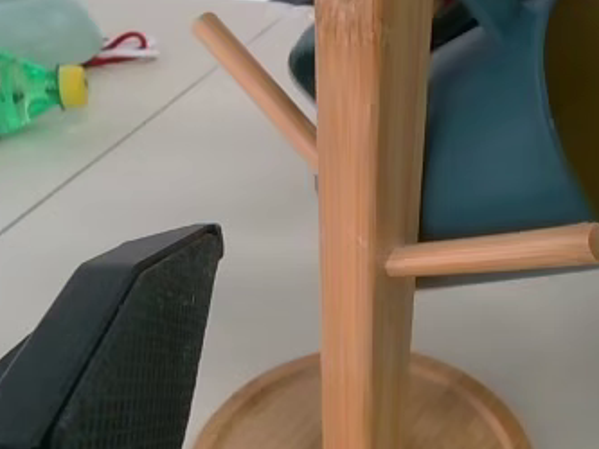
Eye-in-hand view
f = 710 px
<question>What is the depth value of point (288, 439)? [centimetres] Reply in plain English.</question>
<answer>Point (288, 439) has a depth from the camera of 27.5 centimetres.</answer>
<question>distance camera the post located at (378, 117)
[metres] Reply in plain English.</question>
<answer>Along the camera's viewing axis, the post located at (378, 117) is 0.169 metres out.</answer>
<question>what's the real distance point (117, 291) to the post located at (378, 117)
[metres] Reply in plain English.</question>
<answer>The distance of point (117, 291) from the post located at (378, 117) is about 0.105 metres.</answer>
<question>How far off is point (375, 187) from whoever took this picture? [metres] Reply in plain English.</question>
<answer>The z-distance from the camera to point (375, 187) is 0.180 metres.</answer>
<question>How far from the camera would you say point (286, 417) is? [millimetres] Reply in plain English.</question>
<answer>The estimated depth of point (286, 417) from the camera is 284 millimetres.</answer>
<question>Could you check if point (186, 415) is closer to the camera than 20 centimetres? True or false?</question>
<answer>true</answer>
